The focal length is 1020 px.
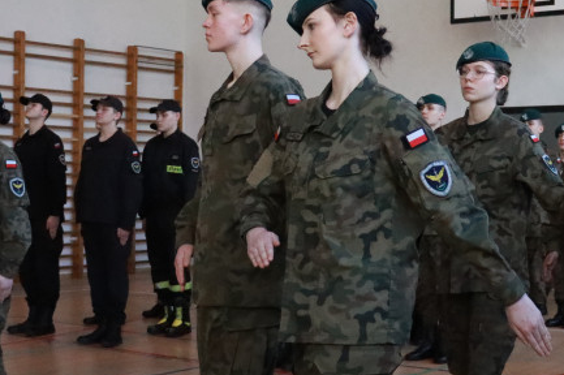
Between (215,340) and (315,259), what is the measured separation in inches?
24.0

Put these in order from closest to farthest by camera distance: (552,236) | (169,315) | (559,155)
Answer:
(552,236), (169,315), (559,155)

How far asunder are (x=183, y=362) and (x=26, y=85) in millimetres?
6084

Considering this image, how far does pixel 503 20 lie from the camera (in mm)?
10814

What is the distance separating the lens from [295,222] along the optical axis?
247 centimetres

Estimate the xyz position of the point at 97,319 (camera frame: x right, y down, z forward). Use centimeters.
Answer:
(-135, 96, 738)

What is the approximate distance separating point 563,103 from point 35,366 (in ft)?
21.5

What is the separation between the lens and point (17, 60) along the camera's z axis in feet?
37.7

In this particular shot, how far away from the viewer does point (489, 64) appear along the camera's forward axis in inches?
152

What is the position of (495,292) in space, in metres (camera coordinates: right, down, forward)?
(0.49, 0.24, 2.32)

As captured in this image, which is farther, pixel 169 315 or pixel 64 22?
pixel 64 22

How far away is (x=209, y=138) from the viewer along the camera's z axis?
3054mm

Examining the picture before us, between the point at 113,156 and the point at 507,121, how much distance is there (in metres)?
3.96

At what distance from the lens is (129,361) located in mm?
6505

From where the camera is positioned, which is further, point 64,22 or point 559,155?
point 64,22

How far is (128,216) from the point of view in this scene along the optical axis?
730cm

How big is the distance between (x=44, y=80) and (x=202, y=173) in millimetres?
9207

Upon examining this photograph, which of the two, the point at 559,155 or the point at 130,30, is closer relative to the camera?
the point at 559,155

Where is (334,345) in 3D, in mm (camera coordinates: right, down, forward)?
(120, 365, 2325)

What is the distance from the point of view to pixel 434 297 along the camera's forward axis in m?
3.90

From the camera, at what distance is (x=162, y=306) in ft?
27.1

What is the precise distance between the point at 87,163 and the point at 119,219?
499 mm

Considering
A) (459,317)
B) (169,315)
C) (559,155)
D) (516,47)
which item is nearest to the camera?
(459,317)
